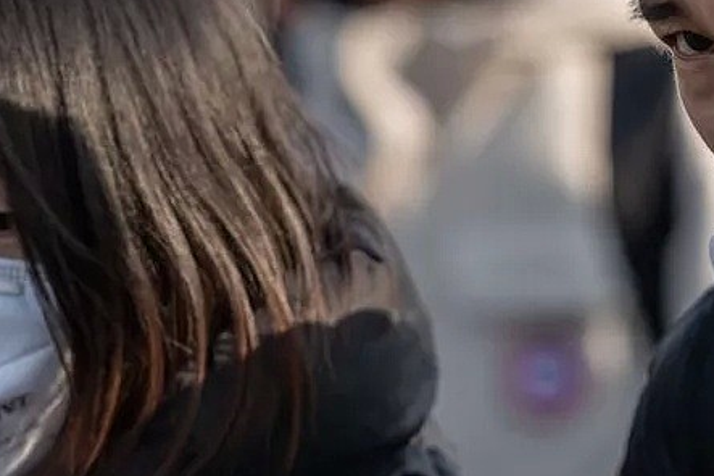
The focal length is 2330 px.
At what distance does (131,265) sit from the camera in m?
2.31

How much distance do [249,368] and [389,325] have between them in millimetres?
171

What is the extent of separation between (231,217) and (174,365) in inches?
6.2

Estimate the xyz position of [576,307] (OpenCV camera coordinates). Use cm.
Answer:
(34, 11, 366)

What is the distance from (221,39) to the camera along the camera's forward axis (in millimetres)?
2430

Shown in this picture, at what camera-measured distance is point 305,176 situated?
2474 mm

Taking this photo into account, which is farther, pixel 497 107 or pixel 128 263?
pixel 497 107

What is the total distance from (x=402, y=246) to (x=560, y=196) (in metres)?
0.29

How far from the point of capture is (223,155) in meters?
2.37

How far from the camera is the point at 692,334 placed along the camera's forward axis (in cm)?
226

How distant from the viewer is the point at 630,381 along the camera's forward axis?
12.2ft

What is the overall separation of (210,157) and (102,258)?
0.50 ft

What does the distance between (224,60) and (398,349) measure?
35cm

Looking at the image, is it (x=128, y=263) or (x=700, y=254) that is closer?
(x=128, y=263)

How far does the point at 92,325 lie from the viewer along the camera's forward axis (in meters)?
2.34

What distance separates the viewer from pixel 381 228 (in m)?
2.56

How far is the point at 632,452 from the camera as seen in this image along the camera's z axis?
2290mm

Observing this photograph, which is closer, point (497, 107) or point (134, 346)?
point (134, 346)

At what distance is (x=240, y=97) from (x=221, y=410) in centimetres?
35

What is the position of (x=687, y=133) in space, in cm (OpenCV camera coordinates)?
(51, -16, 358)

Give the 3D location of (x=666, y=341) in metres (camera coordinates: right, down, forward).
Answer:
(0.31, 0.10, 2.33)
